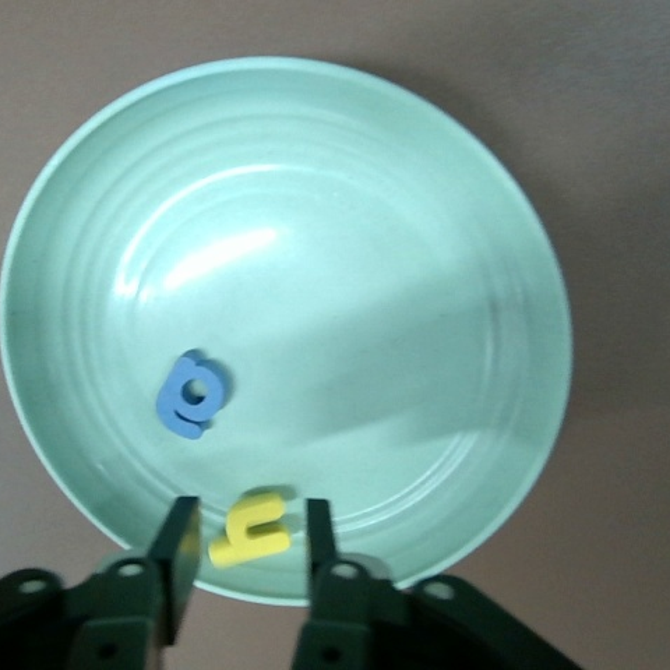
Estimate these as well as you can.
Operator: Estimate the straight-line distance from the gripper tips to the pale green plate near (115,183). Use cm. Reply in plain English.
Robot: The Euclidean distance from the gripper fingertips to the pale green plate is 13.0cm.
